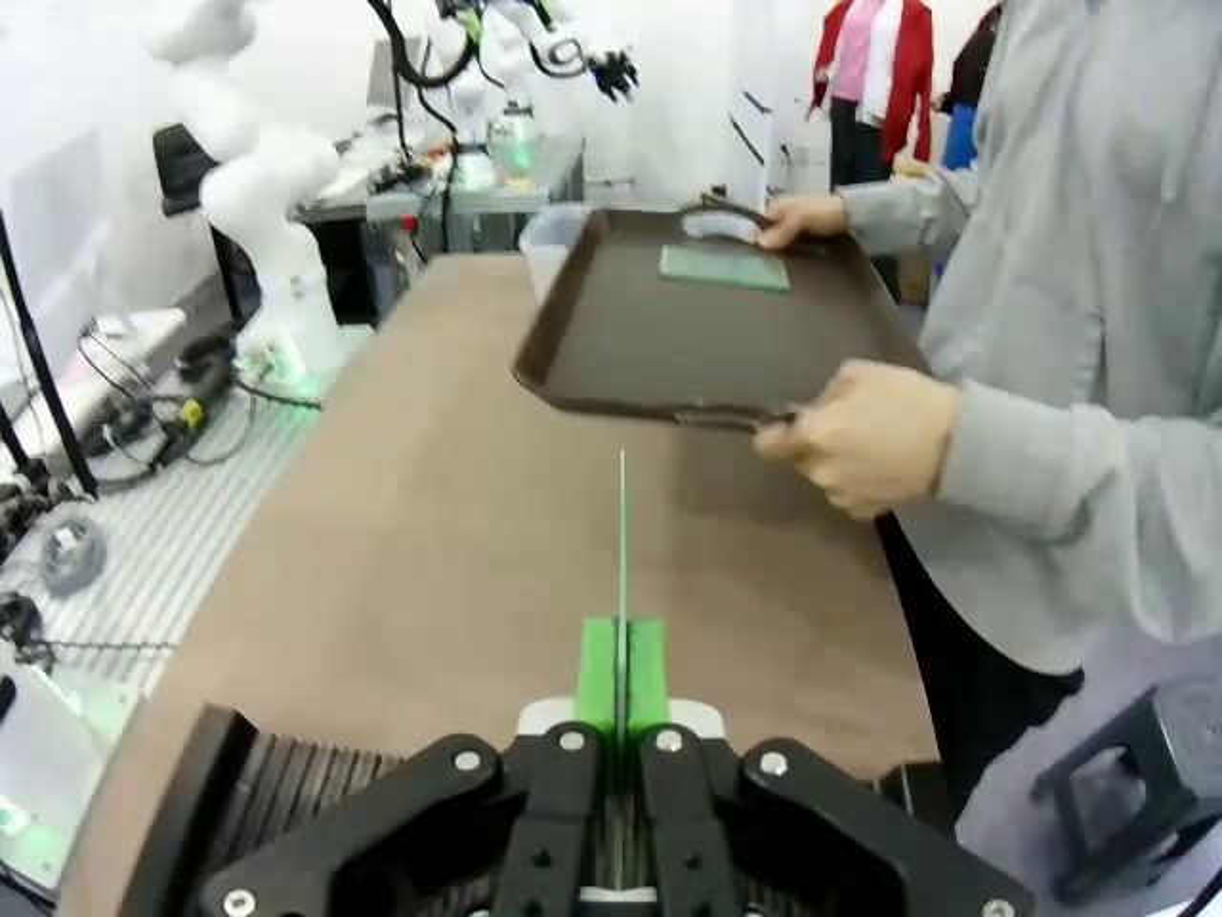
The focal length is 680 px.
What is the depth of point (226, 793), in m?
0.363
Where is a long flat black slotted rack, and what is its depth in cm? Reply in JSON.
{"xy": [289, 784], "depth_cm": 37.9}
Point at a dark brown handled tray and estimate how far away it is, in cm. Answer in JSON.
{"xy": [688, 365], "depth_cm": 48.3}
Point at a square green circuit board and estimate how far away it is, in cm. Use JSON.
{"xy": [724, 268], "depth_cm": 61.7}
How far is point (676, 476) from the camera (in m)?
0.654
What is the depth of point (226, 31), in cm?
78.3
